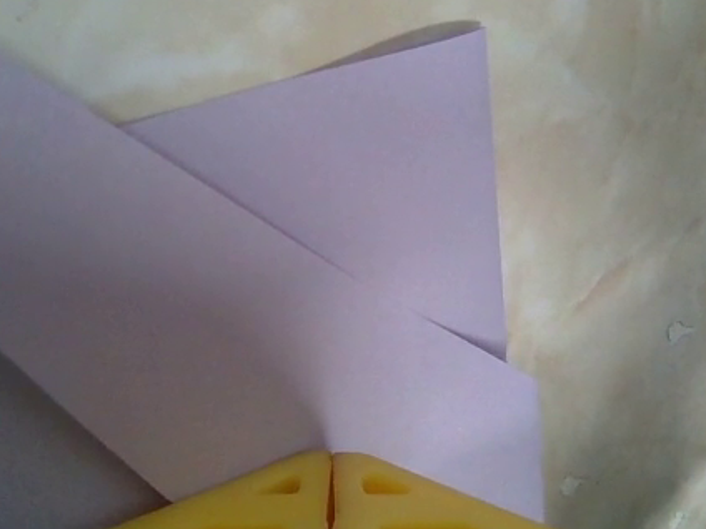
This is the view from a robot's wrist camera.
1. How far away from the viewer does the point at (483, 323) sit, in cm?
11.2 centimeters
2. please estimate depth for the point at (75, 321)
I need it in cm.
6.4 centimeters
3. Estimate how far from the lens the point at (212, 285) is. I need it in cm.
7.4 centimeters
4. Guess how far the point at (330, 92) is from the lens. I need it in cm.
8.0 centimeters
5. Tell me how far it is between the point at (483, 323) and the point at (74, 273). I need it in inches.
2.8 inches
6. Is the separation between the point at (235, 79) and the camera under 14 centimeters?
yes
